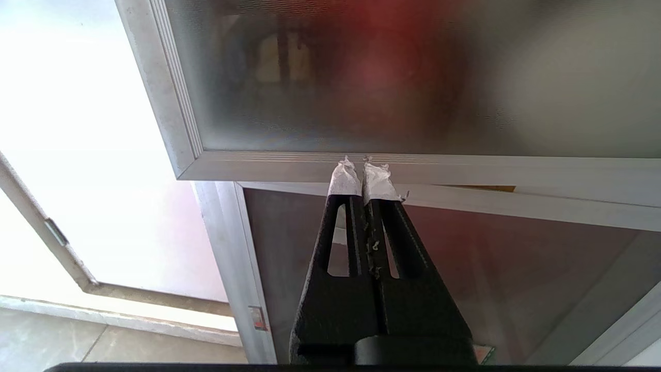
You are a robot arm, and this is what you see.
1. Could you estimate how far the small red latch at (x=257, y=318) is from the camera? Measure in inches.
24.4 inches.
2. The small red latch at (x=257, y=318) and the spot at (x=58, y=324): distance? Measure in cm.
101.7 centimetres.
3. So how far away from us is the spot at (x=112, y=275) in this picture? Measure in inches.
41.2 inches.
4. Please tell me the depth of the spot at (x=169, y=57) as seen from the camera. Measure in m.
0.227 metres.
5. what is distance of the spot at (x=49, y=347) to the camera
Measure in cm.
111.5 centimetres.
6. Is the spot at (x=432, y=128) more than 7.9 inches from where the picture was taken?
Yes.
